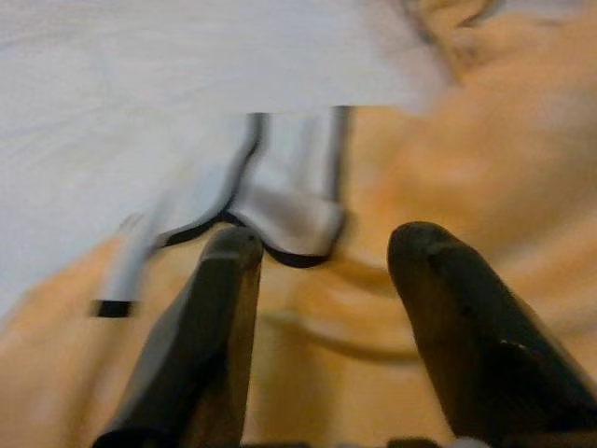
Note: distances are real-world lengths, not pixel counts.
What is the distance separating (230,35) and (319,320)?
0.866ft

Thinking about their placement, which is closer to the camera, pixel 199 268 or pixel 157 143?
pixel 199 268

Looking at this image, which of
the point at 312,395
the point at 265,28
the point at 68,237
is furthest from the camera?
the point at 265,28

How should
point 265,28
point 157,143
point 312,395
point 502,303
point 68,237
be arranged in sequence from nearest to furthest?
point 502,303 → point 312,395 → point 68,237 → point 157,143 → point 265,28

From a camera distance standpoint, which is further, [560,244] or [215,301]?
[560,244]

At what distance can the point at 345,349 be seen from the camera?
116 mm

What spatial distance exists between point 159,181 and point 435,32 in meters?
0.212

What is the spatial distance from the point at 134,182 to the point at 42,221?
0.045 metres

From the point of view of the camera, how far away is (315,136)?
0.493 ft

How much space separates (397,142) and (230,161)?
0.219ft

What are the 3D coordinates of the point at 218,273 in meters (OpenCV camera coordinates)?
(-0.015, 0.010, 0.075)

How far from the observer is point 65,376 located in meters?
0.104

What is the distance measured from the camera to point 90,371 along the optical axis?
0.105 m

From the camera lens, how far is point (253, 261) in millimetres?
98

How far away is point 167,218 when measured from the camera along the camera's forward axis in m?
0.135

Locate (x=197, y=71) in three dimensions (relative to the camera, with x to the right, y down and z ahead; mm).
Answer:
(-70, -107, 263)

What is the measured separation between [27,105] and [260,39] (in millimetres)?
170

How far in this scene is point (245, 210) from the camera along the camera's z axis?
13.5 centimetres

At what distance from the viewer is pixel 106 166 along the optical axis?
20.2cm

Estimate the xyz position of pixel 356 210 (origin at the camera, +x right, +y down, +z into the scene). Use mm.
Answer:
(21, -5, 130)

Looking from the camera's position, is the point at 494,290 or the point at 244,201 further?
the point at 244,201

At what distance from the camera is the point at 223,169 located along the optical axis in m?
0.148

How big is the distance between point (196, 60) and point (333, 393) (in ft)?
0.815
